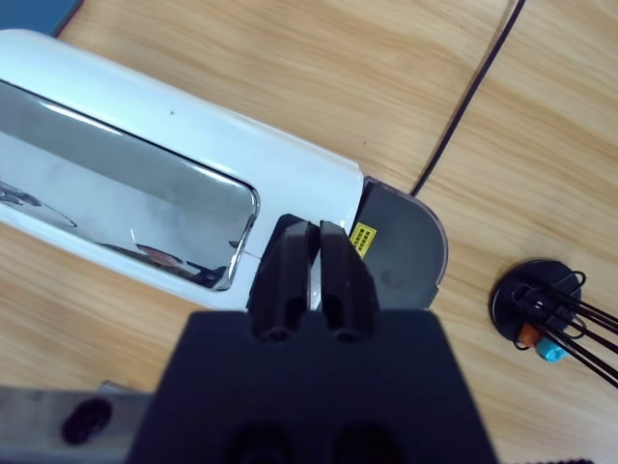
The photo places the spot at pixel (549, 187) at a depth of 32.5 centimeters.
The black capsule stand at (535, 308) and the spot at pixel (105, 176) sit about 42.0 centimeters from each other.
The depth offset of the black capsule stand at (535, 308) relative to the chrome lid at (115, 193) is 21.6 centimeters.
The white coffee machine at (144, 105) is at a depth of 11.9 centimeters.
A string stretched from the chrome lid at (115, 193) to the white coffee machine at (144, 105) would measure 3.9 centimeters.
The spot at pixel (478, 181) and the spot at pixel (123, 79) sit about 33.6 centimeters from each other.
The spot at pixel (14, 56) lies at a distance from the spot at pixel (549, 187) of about 45.0 centimeters.
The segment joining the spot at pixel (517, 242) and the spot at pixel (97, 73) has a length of 40.6 centimeters.
